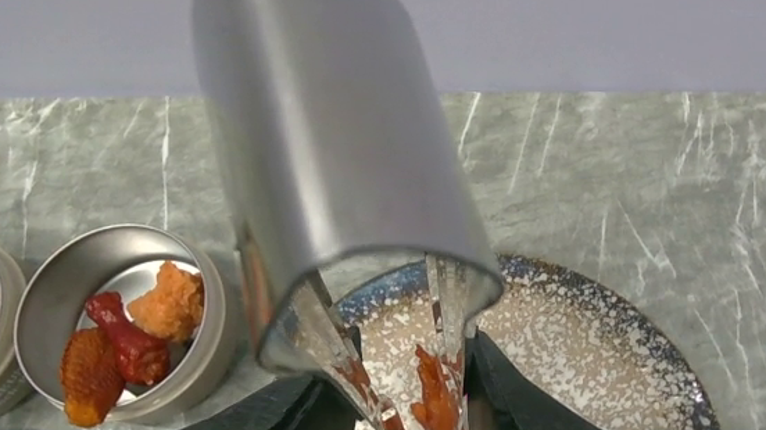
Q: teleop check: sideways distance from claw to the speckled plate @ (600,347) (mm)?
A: Right 111 millimetres
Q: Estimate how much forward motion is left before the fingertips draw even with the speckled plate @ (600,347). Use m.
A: 0.104 metres
